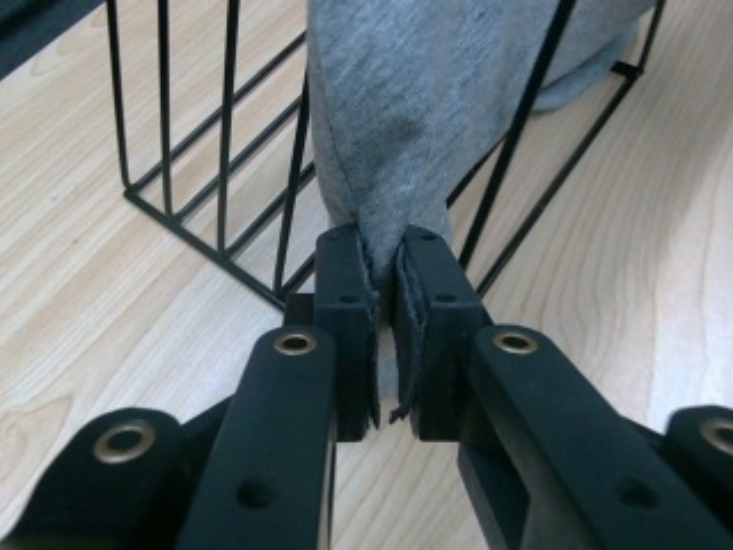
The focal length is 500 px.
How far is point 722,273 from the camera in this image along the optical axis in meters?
0.194

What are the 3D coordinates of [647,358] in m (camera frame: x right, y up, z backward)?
(0.099, -0.030, -0.180)

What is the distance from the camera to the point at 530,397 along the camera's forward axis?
0.065 metres

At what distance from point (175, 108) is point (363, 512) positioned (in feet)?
0.698

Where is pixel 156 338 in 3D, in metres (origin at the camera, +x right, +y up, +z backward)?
(-0.084, -0.025, -0.193)

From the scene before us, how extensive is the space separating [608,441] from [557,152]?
0.631 ft

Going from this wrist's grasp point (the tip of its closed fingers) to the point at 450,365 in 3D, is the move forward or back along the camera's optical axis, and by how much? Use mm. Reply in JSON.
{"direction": "back", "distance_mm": 27}

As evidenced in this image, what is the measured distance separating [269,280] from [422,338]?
0.128 meters

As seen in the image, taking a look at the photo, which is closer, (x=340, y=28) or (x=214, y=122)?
(x=340, y=28)

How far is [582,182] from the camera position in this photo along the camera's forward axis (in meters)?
0.218

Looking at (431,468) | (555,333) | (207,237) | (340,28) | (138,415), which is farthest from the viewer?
(207,237)

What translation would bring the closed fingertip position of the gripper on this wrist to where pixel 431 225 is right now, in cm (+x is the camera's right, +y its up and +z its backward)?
(1.3, 1.5, -2.3)

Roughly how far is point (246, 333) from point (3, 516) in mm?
103

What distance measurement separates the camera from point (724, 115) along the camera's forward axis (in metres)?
0.230

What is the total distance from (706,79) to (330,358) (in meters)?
0.258

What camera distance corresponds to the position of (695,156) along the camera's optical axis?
0.221 metres

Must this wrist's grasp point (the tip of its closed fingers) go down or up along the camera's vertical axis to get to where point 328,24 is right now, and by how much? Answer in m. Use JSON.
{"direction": "up", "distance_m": 0.046}

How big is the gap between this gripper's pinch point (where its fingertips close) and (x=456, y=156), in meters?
0.039

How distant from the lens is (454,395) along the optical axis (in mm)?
87

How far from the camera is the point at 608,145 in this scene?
0.744 ft

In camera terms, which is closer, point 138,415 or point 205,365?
point 138,415

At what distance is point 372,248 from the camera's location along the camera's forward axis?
0.112 m

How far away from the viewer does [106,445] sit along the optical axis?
2.27 inches

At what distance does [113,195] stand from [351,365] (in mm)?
193

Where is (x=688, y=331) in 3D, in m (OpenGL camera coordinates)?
(0.116, -0.020, -0.184)

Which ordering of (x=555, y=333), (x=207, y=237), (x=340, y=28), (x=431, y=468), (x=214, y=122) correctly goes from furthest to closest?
(x=214, y=122), (x=207, y=237), (x=555, y=333), (x=431, y=468), (x=340, y=28)
